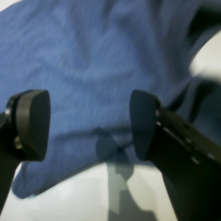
(1) What's the camera's distance to the t-shirt near (73,61)?
(A) 16.4 centimeters
(B) 25.1 centimeters
(C) 10.7 centimeters
Solution: B
(2) what depth is point (200,21) at
(A) 9.2 centimeters
(B) 18.1 centimeters
Solution: B
(3) Tell me: point (207,74) or point (66,53), which is nearer the camera?
(A) point (207,74)
(B) point (66,53)
Solution: A
(4) I want to know how far point (213,46) is from the t-shirt near (73,61).
(A) 3.8 centimeters
(B) 17.6 centimeters
(C) 8.2 centimeters
Solution: B
